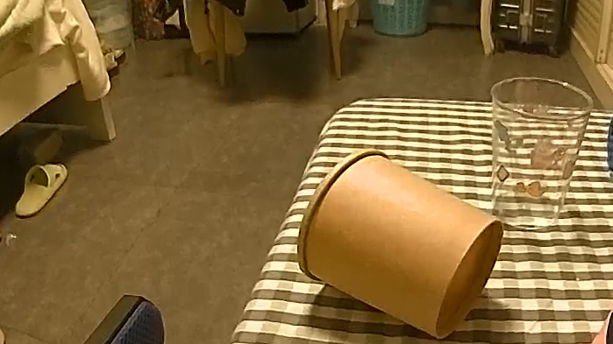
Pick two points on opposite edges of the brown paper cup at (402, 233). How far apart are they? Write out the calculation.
Actual span ≈ 7.3 cm
Edge pixels: (366, 304), (429, 181)
Span in the image = √((429 − 366)² + (304 − 181)²) = 138 px
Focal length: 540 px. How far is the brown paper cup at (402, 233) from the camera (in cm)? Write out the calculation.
Distance from the camera = focal length × actual span / span in the image = 540 × 7.3 / 138 = 28.6 cm
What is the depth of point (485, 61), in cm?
224.1
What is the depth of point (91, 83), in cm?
141.5
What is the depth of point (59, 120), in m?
1.541
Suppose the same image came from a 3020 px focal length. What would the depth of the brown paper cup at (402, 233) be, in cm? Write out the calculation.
Distance from the camera = focal length × actual span / span in the image = 3020 × 7.3 / 138 = 159.8 cm
